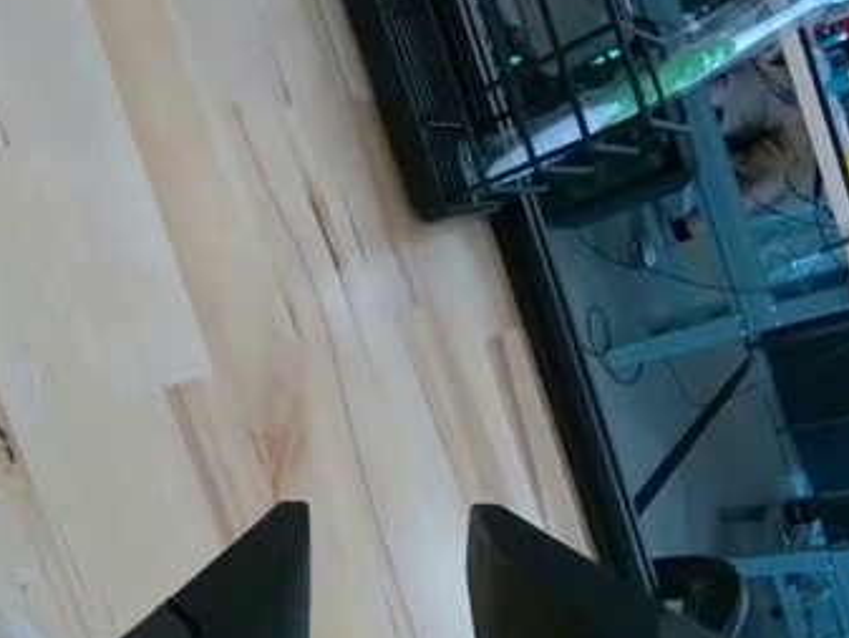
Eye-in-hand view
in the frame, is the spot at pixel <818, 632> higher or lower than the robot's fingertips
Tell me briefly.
In the frame, the spot at pixel <818, 632> appears lower than the robot's fingertips.
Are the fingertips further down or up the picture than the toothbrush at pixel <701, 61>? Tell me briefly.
The fingertips are further down in the picture.
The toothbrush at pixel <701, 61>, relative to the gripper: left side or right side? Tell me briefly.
The toothbrush at pixel <701, 61>? right.
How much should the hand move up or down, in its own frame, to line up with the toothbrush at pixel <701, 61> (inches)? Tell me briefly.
Move the gripper 2.6 in up.
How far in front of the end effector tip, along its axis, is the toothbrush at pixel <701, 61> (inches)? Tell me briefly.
Around 10.7 in to go.
